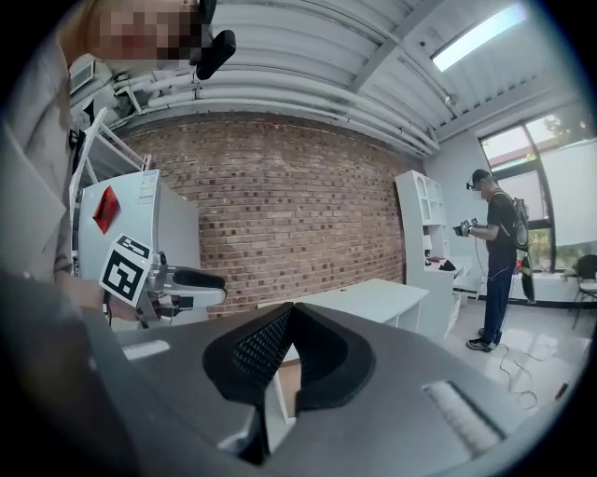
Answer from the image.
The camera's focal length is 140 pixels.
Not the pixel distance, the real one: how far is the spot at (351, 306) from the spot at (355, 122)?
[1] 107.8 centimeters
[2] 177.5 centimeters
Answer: [2] 177.5 centimeters
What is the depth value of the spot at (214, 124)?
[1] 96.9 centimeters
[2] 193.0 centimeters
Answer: [1] 96.9 centimeters
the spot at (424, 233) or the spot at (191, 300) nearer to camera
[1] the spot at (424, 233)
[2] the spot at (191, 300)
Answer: [2] the spot at (191, 300)
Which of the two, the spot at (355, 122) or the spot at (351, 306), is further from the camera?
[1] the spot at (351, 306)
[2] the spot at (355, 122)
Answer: [2] the spot at (355, 122)
